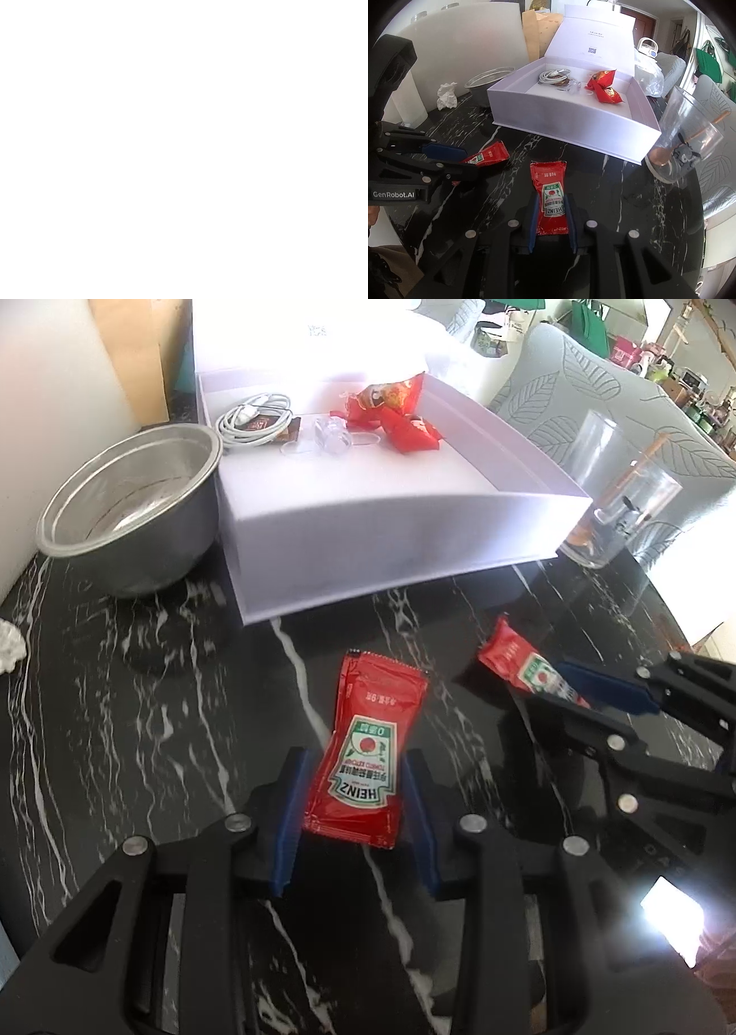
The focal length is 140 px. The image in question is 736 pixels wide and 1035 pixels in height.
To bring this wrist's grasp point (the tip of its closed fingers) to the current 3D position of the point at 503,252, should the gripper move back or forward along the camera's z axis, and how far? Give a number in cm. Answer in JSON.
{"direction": "back", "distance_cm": 7.5}

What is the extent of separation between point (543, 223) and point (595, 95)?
0.26 meters

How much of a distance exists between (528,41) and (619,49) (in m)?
0.25

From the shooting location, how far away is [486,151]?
6.03 inches

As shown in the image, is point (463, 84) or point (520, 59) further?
point (520, 59)

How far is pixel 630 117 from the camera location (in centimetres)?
23.0

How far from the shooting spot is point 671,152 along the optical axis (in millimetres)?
117

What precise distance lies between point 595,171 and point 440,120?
0.30m

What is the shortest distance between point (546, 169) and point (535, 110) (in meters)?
0.07

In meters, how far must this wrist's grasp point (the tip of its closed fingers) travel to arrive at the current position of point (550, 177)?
0.02

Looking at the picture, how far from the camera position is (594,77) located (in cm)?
23.6

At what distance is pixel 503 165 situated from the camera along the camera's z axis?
159mm

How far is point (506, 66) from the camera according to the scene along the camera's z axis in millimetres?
308

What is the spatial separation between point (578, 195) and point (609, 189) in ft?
0.12

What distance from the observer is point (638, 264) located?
41mm

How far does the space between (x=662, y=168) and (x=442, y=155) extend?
0.27 metres

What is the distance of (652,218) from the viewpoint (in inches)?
4.79

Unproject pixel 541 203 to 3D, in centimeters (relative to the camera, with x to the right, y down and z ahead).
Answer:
(-0.8, 4.0, 12.2)

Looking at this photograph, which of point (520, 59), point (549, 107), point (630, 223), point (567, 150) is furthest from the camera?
point (520, 59)

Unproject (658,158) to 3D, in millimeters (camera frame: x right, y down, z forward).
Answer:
(136, -1, 143)

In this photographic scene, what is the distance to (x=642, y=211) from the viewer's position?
12.8 centimetres

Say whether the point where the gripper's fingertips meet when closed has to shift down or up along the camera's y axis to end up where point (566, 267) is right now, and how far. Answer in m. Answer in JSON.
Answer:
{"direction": "down", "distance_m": 0.058}

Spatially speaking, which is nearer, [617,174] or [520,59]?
[617,174]

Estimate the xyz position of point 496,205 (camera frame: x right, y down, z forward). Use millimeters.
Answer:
(-55, 46, 130)

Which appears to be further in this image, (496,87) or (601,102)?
(601,102)

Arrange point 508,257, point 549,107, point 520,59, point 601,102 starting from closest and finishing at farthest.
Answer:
point 508,257, point 549,107, point 601,102, point 520,59

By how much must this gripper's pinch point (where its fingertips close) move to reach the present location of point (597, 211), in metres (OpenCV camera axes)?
(0.046, 0.016, 0.001)
